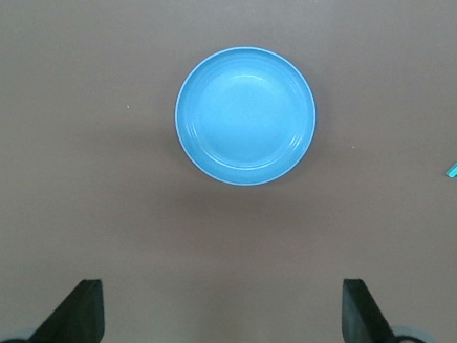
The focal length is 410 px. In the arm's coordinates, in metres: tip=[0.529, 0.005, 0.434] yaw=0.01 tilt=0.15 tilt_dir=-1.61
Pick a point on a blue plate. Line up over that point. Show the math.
Blue plate: pixel (244, 103)
Where the gripper would land: (244, 107)
Gap right in the image ≈ 0.001 m
Gap up in the image ≈ 0.005 m
Image right, in the arm's axes = (cos(yaw), sin(yaw)) = (cos(0.01), sin(0.01)) = (1.000, 0.010)
Image up, in the arm's axes = (-sin(yaw), cos(yaw)) = (-0.010, 1.000)
Move = gap right * image right + gap up * image up = 0.001 * (1.000, 0.010) + 0.005 * (-0.010, 1.000) = (0.001, 0.005) m
Target = tip + move = (0.529, 0.005) + (0.001, 0.005) = (0.530, 0.010) m
Distance to move = sqrt(0.001^2 + 0.005^2) = 0.005 m
Lined up before the move (within 0.02 m)? 0.005 < 0.02, so yes
